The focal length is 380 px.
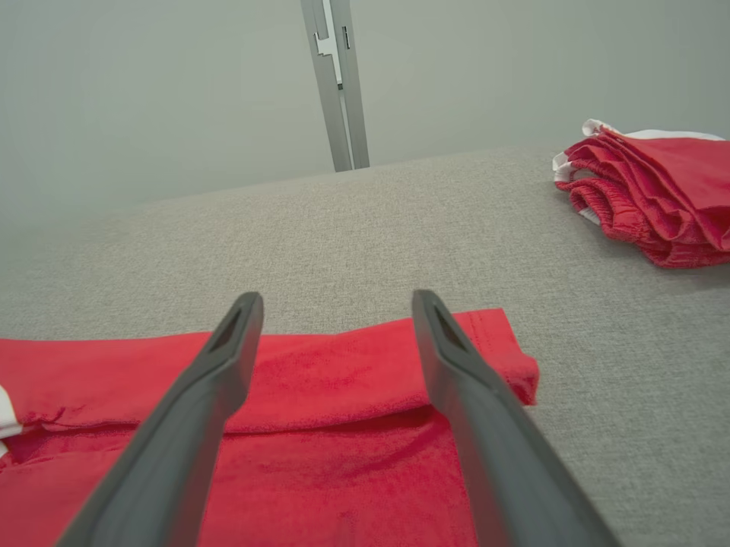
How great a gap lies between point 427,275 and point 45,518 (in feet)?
0.859

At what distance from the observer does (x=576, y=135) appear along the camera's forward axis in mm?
747

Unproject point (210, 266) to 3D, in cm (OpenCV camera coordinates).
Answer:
(-13.7, -0.7, 31.9)

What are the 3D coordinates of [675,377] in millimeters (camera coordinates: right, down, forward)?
(154, 52, 199)

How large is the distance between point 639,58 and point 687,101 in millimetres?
130

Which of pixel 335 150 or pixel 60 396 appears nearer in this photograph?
pixel 60 396

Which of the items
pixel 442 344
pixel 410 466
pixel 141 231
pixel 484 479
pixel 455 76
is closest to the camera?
pixel 484 479

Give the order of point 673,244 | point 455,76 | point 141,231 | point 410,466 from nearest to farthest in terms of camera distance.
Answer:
point 410,466, point 673,244, point 141,231, point 455,76

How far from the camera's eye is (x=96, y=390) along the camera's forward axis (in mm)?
207

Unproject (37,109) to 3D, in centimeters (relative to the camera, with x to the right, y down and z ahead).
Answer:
(-67.4, -34.0, 68.3)

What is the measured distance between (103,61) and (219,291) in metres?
0.663

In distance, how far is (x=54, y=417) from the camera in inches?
7.75

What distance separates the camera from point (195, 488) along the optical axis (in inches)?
2.42

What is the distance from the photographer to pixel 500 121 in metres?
0.732

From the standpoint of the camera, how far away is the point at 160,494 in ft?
0.174

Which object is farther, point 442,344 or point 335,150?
point 335,150

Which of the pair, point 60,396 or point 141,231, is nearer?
point 60,396

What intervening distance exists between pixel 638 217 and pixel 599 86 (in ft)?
1.921

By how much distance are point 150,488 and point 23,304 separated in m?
0.398

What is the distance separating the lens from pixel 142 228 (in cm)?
41.1

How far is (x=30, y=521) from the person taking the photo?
167 millimetres

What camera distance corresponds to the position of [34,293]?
33.2cm

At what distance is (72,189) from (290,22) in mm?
622
